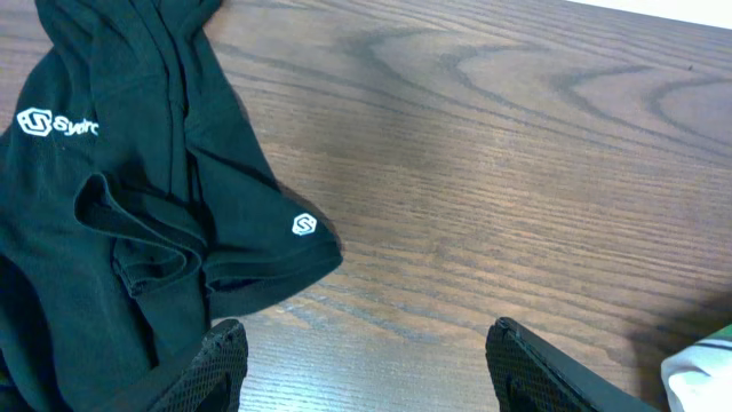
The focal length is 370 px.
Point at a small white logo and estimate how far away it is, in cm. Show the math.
Location: (37, 120)
Edges: (17, 118), (96, 131)
Size in the image = √((96 - 17)² + (131 - 118)²) = 80 px
True size ≈ 6.1 cm
Depth = focal length · true size / size in the image = 370 · 6.1 / 80 = 28.2 cm
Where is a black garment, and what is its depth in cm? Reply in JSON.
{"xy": [158, 240], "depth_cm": 25.2}
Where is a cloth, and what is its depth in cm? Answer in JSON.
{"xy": [698, 370], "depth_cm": 26.3}
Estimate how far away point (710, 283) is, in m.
0.321
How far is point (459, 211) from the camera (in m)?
0.318
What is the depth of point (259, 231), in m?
0.287
